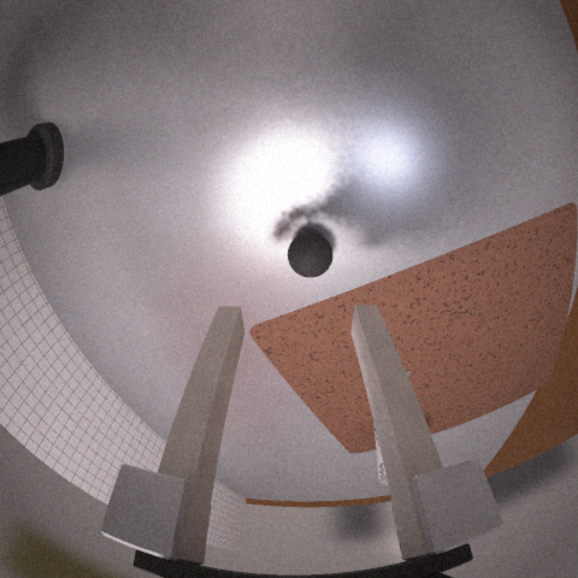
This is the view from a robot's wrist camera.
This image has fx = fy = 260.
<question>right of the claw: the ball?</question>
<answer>Yes</answer>
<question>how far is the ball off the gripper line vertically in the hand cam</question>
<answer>0.4 inches up</answer>
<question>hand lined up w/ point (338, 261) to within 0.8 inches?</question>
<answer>No</answer>
